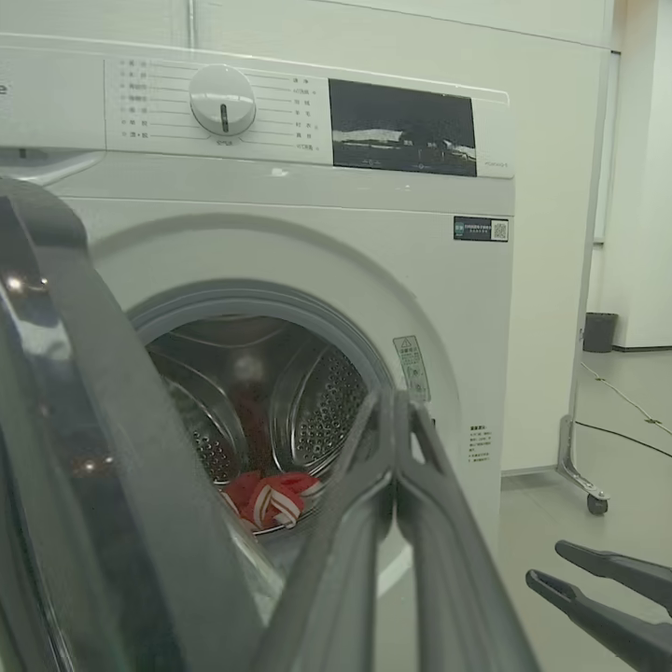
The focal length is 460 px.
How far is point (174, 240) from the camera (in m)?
0.37
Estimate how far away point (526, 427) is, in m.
1.29
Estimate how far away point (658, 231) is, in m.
3.12
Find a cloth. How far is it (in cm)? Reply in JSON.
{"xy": [266, 500], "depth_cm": 57.0}
